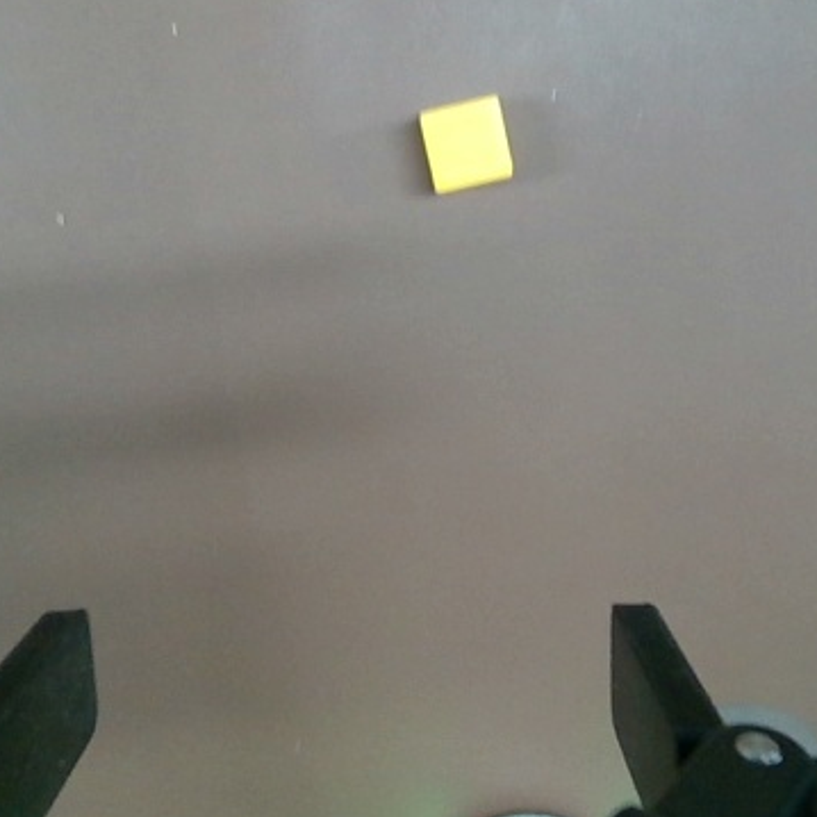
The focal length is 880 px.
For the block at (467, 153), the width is 53 mm.
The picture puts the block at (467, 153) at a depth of 565 mm.
